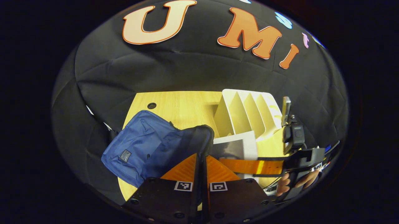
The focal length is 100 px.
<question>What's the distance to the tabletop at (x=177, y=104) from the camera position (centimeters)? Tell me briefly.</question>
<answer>The camera sees the tabletop at (x=177, y=104) at a depth of 57.9 centimeters.</answer>
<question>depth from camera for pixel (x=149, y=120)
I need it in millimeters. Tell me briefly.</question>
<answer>The camera is separated from pixel (x=149, y=120) by 347 millimeters.</answer>
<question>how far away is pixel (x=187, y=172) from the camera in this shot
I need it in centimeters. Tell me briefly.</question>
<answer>In this image, the depth of pixel (x=187, y=172) is roughly 9.0 centimeters.</answer>
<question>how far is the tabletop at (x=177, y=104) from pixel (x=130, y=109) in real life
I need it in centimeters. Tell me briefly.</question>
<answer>The vector from pixel (x=130, y=109) to the tabletop at (x=177, y=104) has a length of 30.1 centimeters.</answer>
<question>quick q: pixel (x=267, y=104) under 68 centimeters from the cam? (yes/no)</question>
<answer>yes</answer>
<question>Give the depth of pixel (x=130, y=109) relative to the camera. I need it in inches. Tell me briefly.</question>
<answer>Relative to the camera, pixel (x=130, y=109) sits at a depth of 19.7 inches.</answer>
